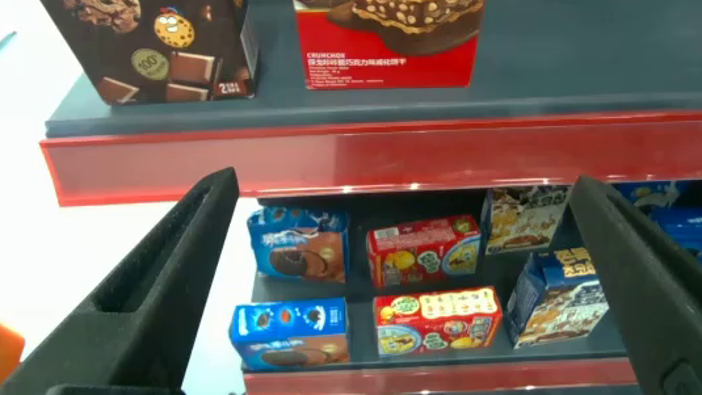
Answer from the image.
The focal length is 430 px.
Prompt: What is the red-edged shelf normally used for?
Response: Storing or displaying goods

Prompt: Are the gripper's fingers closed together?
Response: No, the fingers are wide apart.

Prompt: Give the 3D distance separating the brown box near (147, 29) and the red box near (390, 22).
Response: approximately 12.1 centimetres

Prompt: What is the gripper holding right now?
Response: Nothing

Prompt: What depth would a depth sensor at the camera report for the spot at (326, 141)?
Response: approximately 23.5 centimetres

